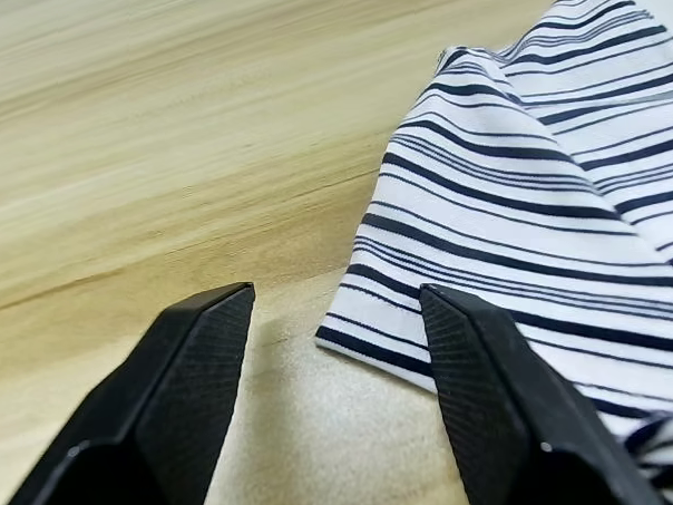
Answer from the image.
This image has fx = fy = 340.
Q1. Estimate the camera's range to the T-shirt at pixel column 522, row 234.
1) 20 centimeters
2) 11 centimeters
A1. 2

Q2. What's the distance from my viewpoint to the counter at pixel column 155, row 124?
1) 31 centimeters
2) 19 centimeters
A2. 2

Q3. If I'm looking through this camera, how far away is the surface at column 338, row 306?
1) 35 centimeters
2) 19 centimeters
3) 10 centimeters
4) 65 centimeters
A3. 3

Q4. Ranking the surface at column 37, row 94 and the surface at column 8, row 303 by distance from the camera, which comes out farther?
1) the surface at column 8, row 303
2) the surface at column 37, row 94
A4. 2

Q5. Range to the surface at column 101, row 353?
1) 8 centimeters
2) 5 centimeters
3) 4 centimeters
4) 11 centimeters
A5. 4

Q6. Give me the depth of the surface at column 437, row 26.
1) 20 centimeters
2) 10 centimeters
A6. 1

Q7. Please report the distance between the lens and the surface at column 78, row 219.
1) 15 centimeters
2) 25 centimeters
A7. 1

Q8. From this vantage point, how far off is the surface at column 187, row 343?
1) 6 centimeters
2) 3 centimeters
A8. 1

